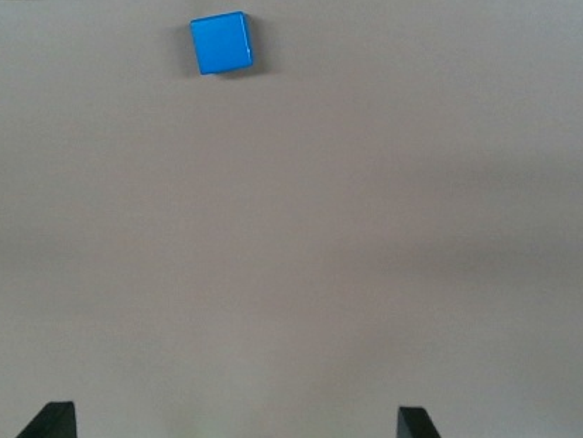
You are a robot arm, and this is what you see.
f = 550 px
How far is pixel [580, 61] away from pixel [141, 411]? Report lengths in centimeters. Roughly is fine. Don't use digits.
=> Sixty-five centimetres
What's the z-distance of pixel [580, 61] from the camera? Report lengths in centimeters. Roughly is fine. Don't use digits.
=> Fifty-six centimetres
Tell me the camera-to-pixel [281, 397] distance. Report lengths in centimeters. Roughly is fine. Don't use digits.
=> Sixty-nine centimetres
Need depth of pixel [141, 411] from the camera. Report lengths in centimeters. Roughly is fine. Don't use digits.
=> Seventy centimetres
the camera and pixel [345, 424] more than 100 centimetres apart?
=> No
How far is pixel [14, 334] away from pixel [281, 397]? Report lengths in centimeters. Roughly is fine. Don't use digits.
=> Thirty-four centimetres
